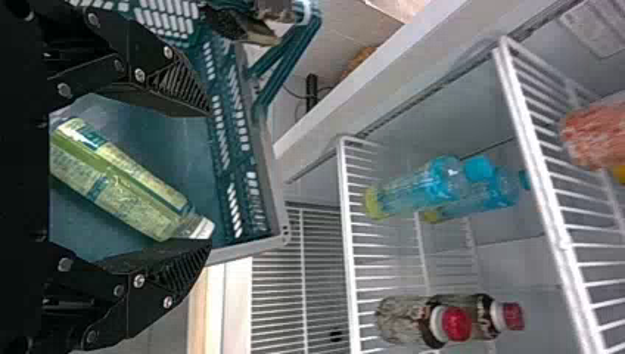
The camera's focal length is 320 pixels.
1. checking depth order, point (593,108) or point (394,71) nearer the camera?
Measured from the camera, the closer of point (593,108) and point (394,71) is point (593,108).
2. For point (363,186) and point (264,105), whose distance to the camera is larger?
Between point (363,186) and point (264,105), the greater distance from the camera belongs to point (363,186).
3. Looking at this photo, what's the depth of point (440,196)? Use mm.
The camera sees point (440,196) at a depth of 423 mm.
4. Find how much deeper point (224,316) is than point (609,165) in this image. Use mm.
Subtracting the depth of point (609,165) from that of point (224,316) gives 362 mm.
